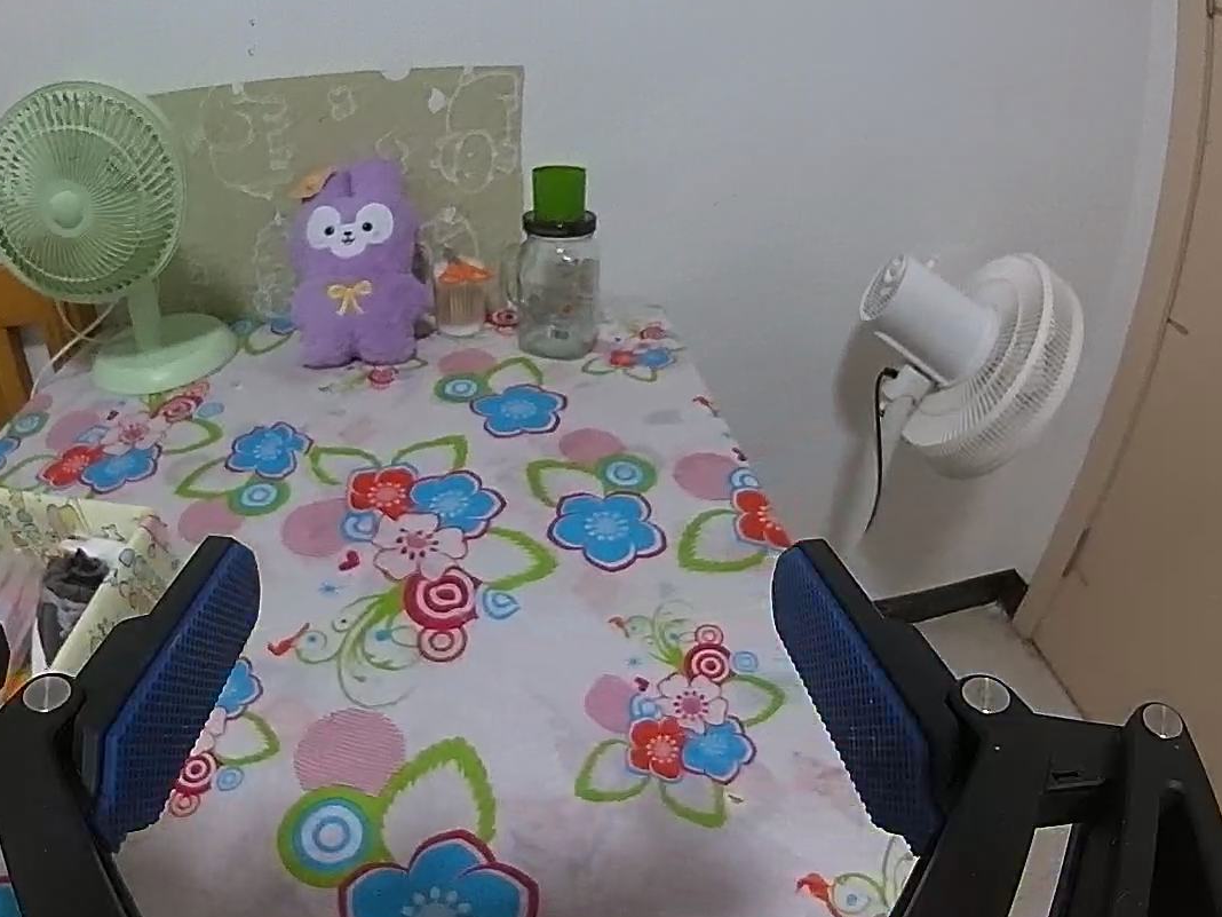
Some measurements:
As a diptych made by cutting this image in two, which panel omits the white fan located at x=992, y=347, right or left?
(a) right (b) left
(b) left

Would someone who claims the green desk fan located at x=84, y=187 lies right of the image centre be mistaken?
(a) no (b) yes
(b) yes

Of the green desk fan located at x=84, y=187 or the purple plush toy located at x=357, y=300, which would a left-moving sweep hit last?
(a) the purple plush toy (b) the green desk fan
(b) the green desk fan

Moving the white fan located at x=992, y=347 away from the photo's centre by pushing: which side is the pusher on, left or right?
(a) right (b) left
(b) left

